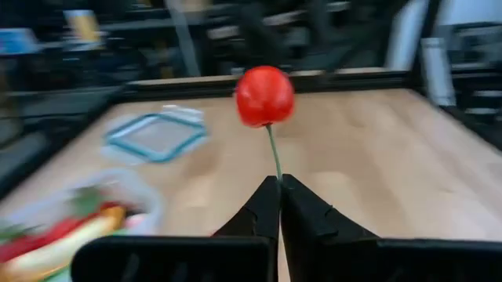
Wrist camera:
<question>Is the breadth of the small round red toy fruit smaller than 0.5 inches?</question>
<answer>no</answer>
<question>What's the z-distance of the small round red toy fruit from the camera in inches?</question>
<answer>3.7 inches</answer>
